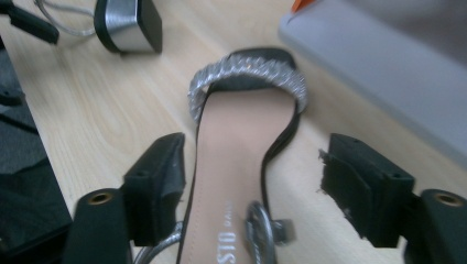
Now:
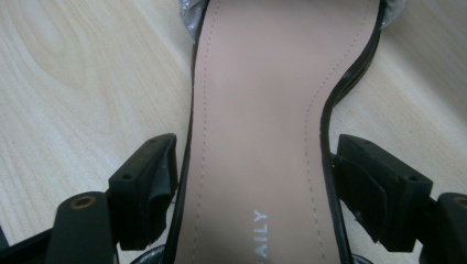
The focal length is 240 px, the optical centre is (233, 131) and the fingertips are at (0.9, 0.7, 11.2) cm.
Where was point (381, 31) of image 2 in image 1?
[300, 114]
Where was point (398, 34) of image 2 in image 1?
[311, 116]
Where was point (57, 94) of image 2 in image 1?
[117, 157]
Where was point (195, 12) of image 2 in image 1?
[199, 110]
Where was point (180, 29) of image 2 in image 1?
[190, 118]
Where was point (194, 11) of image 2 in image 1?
[198, 109]
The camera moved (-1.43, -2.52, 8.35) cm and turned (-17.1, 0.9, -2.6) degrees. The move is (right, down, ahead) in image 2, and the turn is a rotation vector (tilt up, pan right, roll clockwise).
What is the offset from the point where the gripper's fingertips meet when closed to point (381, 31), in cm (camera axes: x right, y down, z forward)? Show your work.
Same point in image 1: (300, 114)
Lens distortion: small
Without the rotation = (300, 114) rotated by (17.1, -0.9, 2.6) degrees = (303, 42)
Shift in x = 303 - 381 = -78 px
Pixels from centre = 303 - 233 = 70 px
Depth = (focal length * move right - pixels from centre * move ahead) / shift = (240 * (-1.43) - 70 * 8.35) / (-78) = (-343.2 - 584.5) / (-78) = -927.7 / (-78) = 11.9 cm
Right of the camera = (x - centre x) * depth / focal length = (381 - 233) * 11.9 / 240 = 7.3 cm
Down from the camera = (y - centre y) * depth / focal length = (31 - 131) * 11.9 / 240 = -5.0 cm
From the fingertips = (right, down, depth) - fingertips = (7.3, -5.0, 11.9) - (0.9, 0.7, 11.2) = (6.4, -5.7, 0.7) cm
Would the fingertips close on that exact spot? no
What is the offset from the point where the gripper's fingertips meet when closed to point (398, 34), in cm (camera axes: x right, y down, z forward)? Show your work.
Same point in image 1: (311, 116)
Lens distortion: small
Without the rotation = (311, 116) rotated by (17.1, -0.9, 2.6) degrees = (314, 45)
Shift in x = 314 - 398 = -84 px
Pixels from centre = 314 - 233 = 81 px
Depth = (focal length * move right - pixels from centre * move ahead) / shift = (240 * (-1.43) - 81 * 8.35) / (-84) = (-343.2 - 676.35) / (-84) = -1019.55 / (-84) = 12.1 cm
Right of the camera = (x - centre x) * depth / focal length = (398 - 233) * 12.1 / 240 = 8.3 cm
Down from the camera = (y - centre y) * depth / focal length = (34 - 131) * 12.1 / 240 = -4.9 cm
From the fingertips = (right, down, depth) - fingertips = (8.3, -4.9, 12.1) - (0.9, 0.7, 11.2) = (7.4, -5.6, 0.9) cm
Would the fingertips close on that exact spot? no
